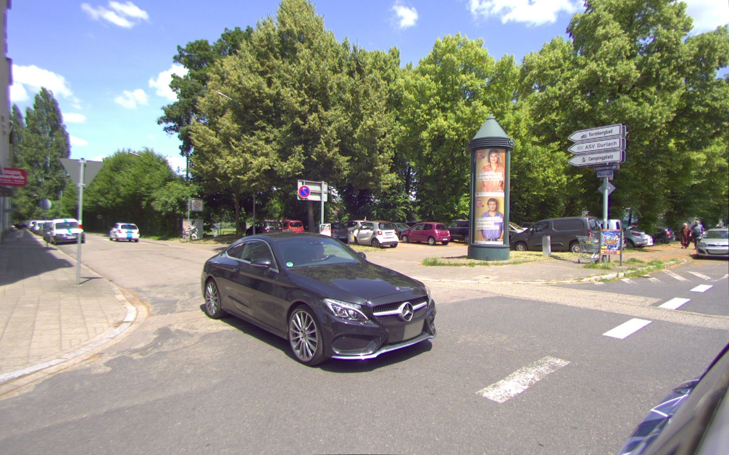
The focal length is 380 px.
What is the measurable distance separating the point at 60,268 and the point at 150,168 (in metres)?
31.2

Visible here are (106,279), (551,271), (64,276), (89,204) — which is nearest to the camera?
(64,276)

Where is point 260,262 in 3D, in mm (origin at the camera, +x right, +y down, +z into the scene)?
(-1285, 496, 4895)

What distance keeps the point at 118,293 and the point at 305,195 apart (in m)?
11.0

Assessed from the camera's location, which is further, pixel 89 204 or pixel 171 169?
pixel 89 204

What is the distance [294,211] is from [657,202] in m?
31.3

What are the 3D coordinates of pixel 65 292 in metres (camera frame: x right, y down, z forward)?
(-6.11, 1.39, 7.83)

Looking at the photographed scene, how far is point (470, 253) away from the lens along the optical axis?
14.3m

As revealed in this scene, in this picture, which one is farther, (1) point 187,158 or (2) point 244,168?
(1) point 187,158

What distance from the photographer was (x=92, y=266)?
44.2 feet

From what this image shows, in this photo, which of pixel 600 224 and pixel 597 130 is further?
pixel 600 224

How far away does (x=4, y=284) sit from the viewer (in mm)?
8218

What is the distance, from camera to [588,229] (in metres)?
17.4

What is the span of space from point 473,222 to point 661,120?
1022 centimetres

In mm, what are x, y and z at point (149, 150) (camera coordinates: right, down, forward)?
(-24254, -8035, 43416)

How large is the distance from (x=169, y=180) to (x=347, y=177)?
851 inches

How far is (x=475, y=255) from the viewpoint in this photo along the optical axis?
14.0 metres

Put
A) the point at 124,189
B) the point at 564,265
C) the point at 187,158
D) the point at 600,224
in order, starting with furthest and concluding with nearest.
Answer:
the point at 124,189, the point at 187,158, the point at 600,224, the point at 564,265

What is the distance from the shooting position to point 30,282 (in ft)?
28.0

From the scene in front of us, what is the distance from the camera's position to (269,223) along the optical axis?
110 ft

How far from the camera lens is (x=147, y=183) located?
37351 millimetres

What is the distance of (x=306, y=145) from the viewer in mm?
20233

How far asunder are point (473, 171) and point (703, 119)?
13.3 meters
